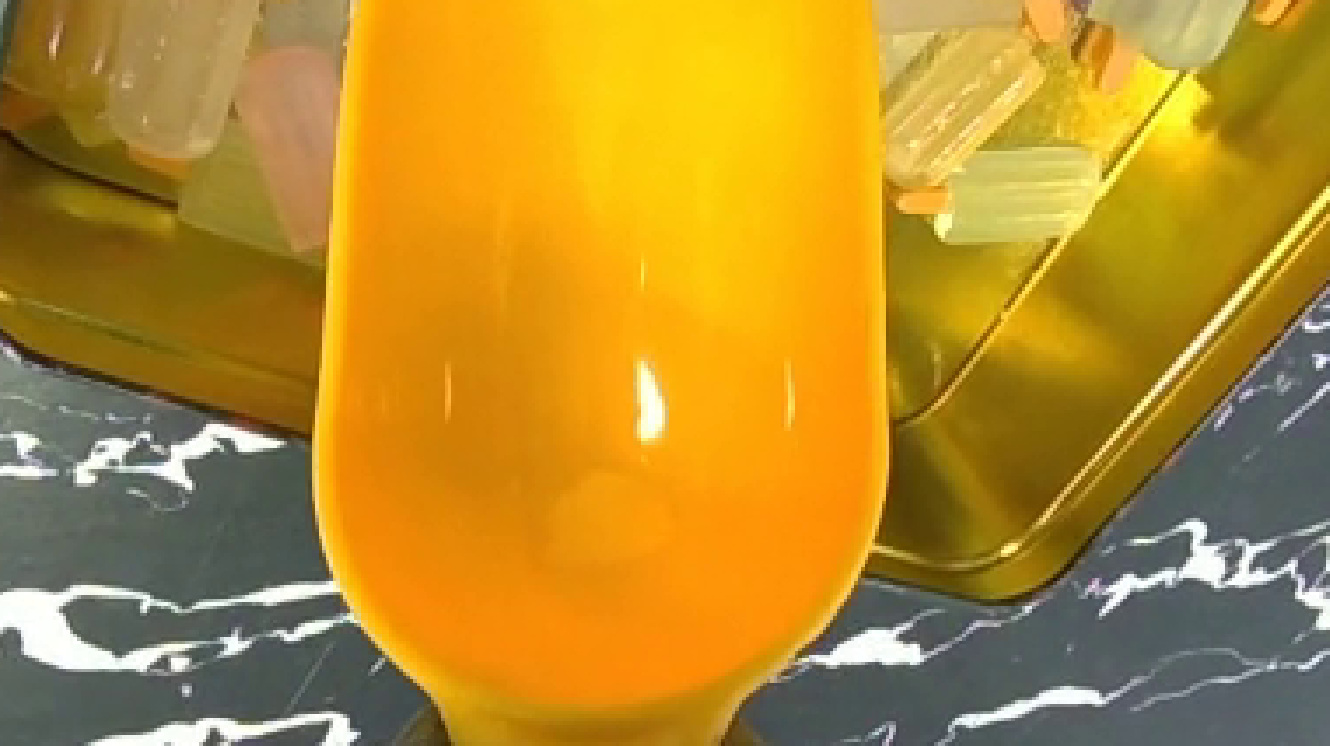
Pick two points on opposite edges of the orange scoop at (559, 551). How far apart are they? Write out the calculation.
True size ≈ 4.7 cm
Edges: (327, 551), (869, 551)
Apparent size = 869 - 327 = 542 px
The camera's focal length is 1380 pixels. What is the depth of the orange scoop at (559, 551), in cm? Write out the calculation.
Distance from the camera = focal length * true size / apparent size = 1380 * 4.7 / 542 = 12.0 cm
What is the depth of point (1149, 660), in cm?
37.0
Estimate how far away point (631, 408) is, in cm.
11.6
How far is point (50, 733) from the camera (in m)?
0.25
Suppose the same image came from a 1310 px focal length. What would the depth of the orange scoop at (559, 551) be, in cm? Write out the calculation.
Distance from the camera = focal length * true size / apparent size = 1310 * 4.7 / 542 = 11.4 cm
